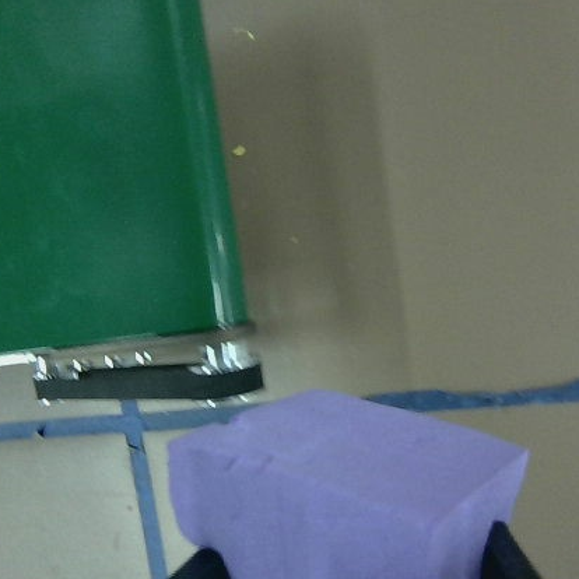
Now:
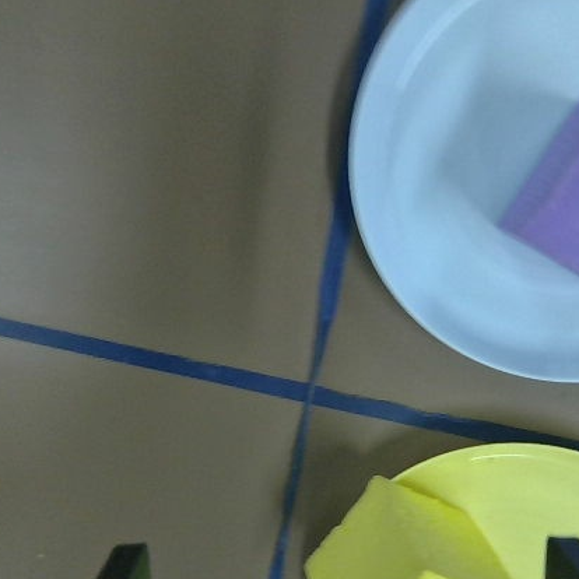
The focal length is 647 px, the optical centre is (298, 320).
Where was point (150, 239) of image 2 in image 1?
out of view
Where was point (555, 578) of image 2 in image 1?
on the gripper
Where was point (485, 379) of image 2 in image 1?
out of view
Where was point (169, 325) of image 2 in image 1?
out of view
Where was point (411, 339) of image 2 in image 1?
out of view
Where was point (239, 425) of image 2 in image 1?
out of view
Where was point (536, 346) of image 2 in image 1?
out of view
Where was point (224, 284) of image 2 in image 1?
out of view
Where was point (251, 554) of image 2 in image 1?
out of view
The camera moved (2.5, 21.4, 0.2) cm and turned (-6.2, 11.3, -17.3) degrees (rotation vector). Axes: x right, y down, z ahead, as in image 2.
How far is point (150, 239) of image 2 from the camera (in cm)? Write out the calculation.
Same point in image 1: out of view, so can't triangulate
Estimated depth ≈ 32.6 cm
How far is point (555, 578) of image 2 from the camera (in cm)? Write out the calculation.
Same point in image 1: it moves with the camera, so can't triangulate
Estimated depth ≈ 13.9 cm
